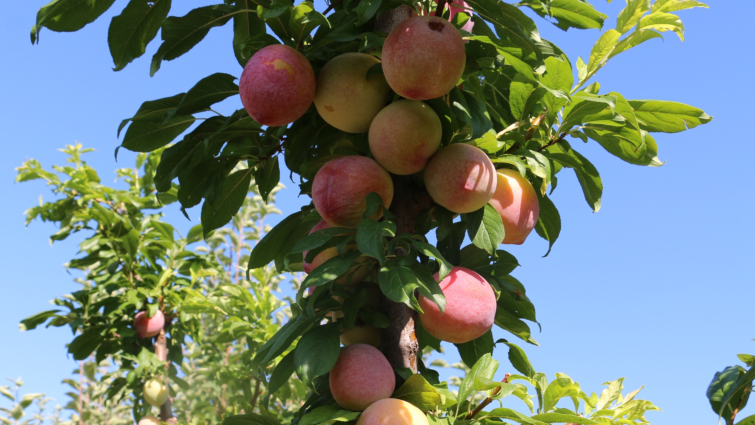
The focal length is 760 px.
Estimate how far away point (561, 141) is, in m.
0.490
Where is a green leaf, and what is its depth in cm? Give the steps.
Pixel: (189, 31)
Edge pixels: (151, 57), (232, 5)
Size in pixels = √((232 − 151)² + (57 − 5)²) = 96 px
True size ≈ 6.5 cm
Distance from the camera = focal length × true size / size in pixels = 760 × 6.5 / 96 = 51.5 cm
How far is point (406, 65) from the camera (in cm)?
42.2
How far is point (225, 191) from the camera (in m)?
0.555
